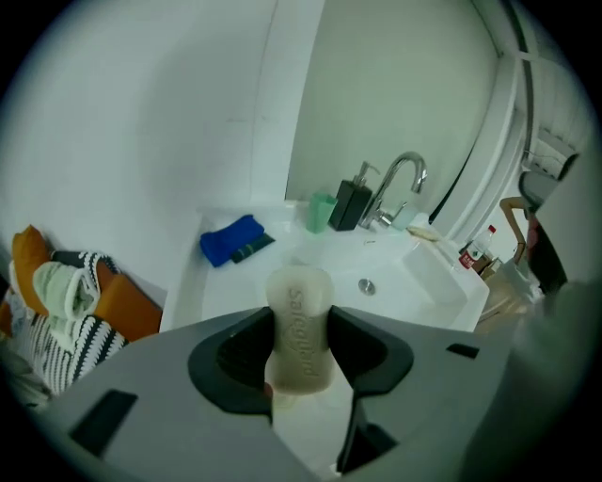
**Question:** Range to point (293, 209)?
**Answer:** roughly 403 mm

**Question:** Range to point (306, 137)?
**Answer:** roughly 436 mm

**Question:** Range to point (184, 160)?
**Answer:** roughly 260 mm

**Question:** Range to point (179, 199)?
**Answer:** roughly 316 mm

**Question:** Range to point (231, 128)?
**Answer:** roughly 250 mm

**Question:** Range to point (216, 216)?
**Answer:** roughly 372 mm

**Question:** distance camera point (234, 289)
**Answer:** roughly 306 mm

